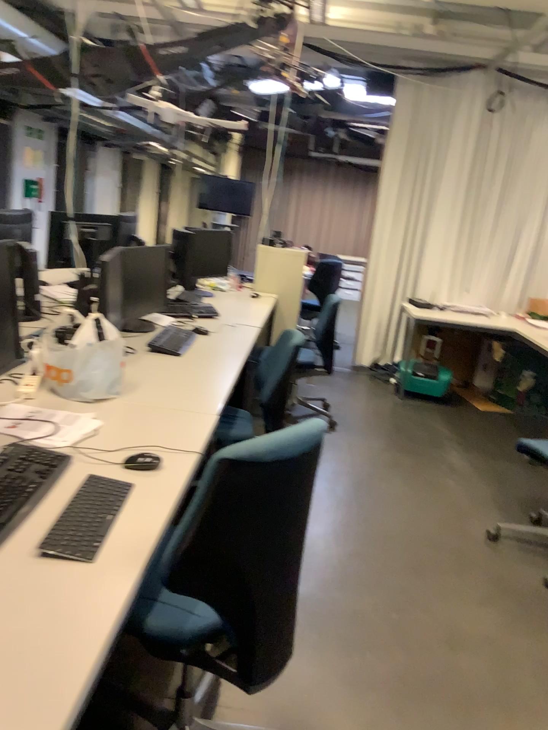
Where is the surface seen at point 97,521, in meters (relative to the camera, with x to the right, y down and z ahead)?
(-0.38, 0.34, 1.30)

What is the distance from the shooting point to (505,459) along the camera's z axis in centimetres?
407

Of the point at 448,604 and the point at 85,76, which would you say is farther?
the point at 85,76

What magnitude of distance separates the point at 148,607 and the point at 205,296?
9.61 feet

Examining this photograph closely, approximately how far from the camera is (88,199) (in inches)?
155

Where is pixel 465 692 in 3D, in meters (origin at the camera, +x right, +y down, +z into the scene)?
(0.61, 1.07, 1.96)

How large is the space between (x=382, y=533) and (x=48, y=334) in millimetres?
1767

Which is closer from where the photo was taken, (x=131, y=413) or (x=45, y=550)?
(x=45, y=550)

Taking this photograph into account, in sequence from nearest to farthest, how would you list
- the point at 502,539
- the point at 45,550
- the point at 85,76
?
the point at 45,550 < the point at 502,539 < the point at 85,76

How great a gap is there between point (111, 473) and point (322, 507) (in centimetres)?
173

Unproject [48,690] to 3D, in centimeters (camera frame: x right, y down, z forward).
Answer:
(-32, 46, 86)

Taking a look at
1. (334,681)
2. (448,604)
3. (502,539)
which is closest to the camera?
(334,681)

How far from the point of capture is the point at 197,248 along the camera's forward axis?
4.52 meters

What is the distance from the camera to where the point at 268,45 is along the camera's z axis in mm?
2844

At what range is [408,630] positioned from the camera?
7.30ft

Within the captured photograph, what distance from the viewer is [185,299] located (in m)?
3.66

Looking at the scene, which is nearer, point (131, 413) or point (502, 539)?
point (131, 413)

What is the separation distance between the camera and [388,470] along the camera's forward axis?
3.64m

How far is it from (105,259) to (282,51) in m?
1.34

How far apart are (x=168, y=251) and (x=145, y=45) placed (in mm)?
1120

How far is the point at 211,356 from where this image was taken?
2.80 m

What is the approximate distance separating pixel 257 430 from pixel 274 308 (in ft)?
5.59

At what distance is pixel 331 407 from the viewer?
4664 millimetres
